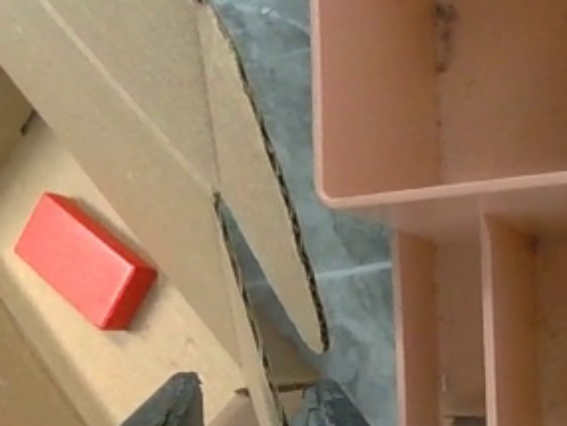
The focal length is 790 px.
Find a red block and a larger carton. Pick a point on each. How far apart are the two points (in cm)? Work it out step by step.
Red block: at (66, 247), depth ~ 30.3 cm
Larger carton: at (54, 54), depth ~ 19.1 cm
Gap in the image plane ~ 4.9 cm
Depth gap = 30.3 - 19.1 = 11.2 cm
Distance = sqrt(gap in the image plane**2 + depth gap**2) = sqrt(4.9**2 + 11.2**2) = 12.2 cm
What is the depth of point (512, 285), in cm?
19.9
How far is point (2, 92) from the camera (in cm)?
31.5
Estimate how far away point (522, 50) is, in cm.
23.5
